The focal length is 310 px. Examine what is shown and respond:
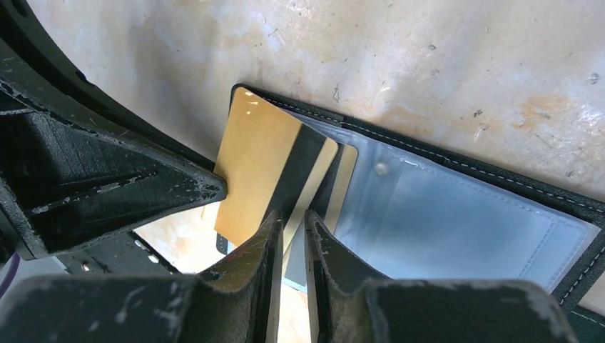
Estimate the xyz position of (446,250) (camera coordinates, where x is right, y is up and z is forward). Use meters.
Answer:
(0.059, -0.031, 0.126)

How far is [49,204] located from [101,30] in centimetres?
11.9

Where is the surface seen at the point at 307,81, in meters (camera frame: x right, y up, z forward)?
(0.002, 0.040, 0.135)

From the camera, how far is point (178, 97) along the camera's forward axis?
0.570 ft

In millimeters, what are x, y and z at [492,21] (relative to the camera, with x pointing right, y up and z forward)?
(61, 49, 99)

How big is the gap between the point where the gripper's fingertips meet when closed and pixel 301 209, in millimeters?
5

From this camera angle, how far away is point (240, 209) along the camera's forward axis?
6.51 inches

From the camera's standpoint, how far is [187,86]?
0.552 feet

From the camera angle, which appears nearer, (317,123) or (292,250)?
(317,123)

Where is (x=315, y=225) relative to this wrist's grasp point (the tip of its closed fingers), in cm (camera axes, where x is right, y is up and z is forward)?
(0.9, 0.1, -3.1)

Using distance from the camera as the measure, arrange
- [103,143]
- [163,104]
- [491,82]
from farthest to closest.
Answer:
[163,104] > [103,143] > [491,82]

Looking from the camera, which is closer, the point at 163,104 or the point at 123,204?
the point at 123,204

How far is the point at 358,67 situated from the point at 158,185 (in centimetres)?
10.4

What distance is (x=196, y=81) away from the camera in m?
0.164

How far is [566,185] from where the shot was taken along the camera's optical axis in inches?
4.08

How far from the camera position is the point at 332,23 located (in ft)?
0.400

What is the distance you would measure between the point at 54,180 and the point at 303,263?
11.9 centimetres

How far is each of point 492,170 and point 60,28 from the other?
265 millimetres

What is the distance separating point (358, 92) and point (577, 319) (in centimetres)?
11.9

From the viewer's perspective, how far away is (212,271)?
0.252ft

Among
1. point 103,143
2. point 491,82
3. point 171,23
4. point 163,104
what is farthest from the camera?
point 163,104

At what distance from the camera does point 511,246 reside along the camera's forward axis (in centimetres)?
11.5

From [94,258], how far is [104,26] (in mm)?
207

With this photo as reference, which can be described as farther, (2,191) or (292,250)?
(292,250)

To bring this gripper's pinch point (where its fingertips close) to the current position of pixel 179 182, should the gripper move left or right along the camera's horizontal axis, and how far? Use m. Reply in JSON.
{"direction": "left", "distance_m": 0.055}

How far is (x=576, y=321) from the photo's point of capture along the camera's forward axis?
4.49 inches

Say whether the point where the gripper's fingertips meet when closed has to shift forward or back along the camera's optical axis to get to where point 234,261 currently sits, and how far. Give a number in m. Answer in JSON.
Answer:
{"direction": "back", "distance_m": 0.064}
